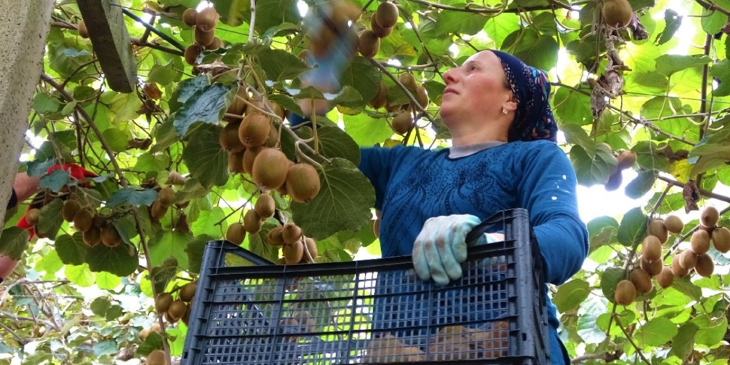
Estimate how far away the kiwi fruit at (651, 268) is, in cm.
243.6
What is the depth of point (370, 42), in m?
1.963
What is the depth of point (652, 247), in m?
2.367
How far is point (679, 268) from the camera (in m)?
2.613
